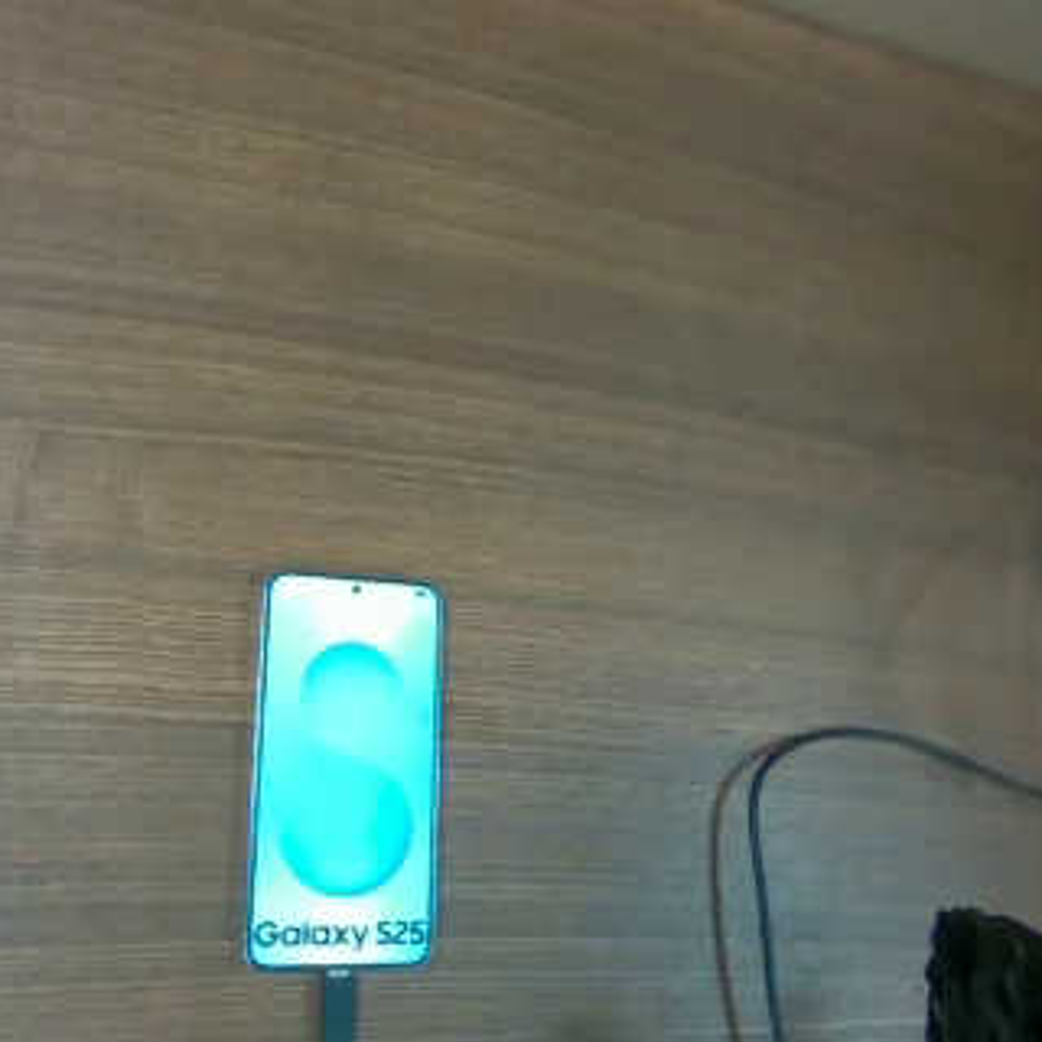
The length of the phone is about 6 inches.
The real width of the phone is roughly 3 inches.
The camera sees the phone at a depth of 16 inches.
